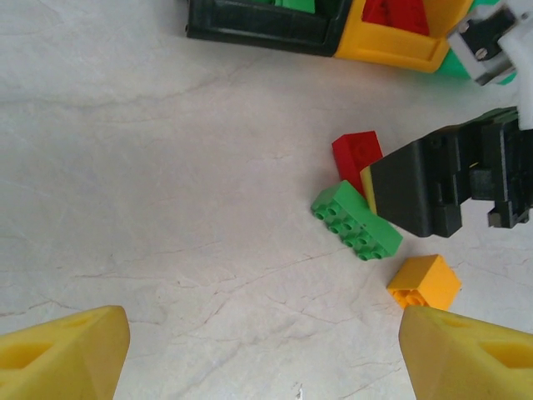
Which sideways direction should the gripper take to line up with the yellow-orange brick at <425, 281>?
right
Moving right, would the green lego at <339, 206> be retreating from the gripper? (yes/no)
yes
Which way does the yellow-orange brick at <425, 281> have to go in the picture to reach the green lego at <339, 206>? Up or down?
up
